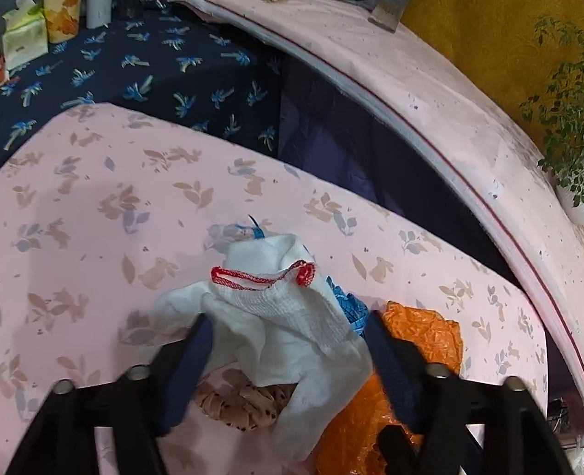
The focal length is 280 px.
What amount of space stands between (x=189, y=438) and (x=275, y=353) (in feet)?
0.236

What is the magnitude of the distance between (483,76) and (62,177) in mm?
1067

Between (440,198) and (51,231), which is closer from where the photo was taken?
(51,231)

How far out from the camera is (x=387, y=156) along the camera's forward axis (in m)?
0.458

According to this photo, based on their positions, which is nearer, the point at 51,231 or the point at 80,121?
the point at 51,231

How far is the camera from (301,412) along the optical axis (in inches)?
4.51

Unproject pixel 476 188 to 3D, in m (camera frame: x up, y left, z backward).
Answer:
(0.058, -0.219, -0.282)

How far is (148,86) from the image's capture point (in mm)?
303

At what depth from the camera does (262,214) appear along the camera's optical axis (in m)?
0.211

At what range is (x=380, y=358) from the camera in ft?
0.311

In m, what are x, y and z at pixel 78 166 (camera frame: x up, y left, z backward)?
(0.062, 0.185, -0.189)

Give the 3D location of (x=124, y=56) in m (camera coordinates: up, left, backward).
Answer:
(0.290, 0.265, -0.324)

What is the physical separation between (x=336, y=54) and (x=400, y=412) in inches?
15.93

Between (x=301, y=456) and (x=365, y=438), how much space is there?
3.5cm

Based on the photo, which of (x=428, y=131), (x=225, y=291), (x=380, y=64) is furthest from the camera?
(x=380, y=64)

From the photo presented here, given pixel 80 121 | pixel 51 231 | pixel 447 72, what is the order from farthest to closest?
1. pixel 447 72
2. pixel 80 121
3. pixel 51 231

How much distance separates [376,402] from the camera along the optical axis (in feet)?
0.418

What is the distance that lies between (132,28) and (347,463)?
2.291ft

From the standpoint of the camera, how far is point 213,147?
24.0cm

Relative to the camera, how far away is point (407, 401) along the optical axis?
71mm

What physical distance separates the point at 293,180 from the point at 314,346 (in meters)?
0.150

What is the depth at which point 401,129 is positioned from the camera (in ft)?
1.019

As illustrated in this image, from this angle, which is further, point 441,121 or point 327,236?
point 441,121
